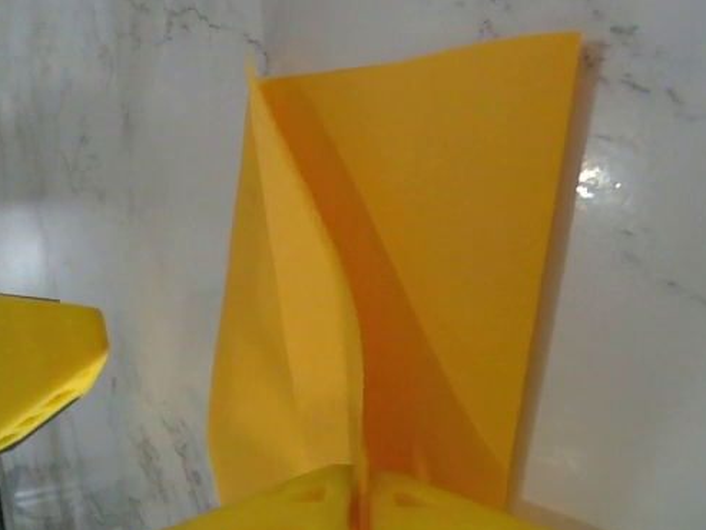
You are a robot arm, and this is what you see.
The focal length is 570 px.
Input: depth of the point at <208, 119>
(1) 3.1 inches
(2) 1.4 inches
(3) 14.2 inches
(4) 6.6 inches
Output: 4
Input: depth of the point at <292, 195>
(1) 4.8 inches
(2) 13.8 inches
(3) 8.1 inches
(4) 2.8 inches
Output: 1
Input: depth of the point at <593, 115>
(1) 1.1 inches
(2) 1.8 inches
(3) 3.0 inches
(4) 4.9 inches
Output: 3
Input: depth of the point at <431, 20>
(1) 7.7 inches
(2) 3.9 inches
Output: 2
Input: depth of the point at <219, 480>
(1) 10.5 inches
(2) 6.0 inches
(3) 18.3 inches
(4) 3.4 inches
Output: 2
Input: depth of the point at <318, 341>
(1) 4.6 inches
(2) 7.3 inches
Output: 1
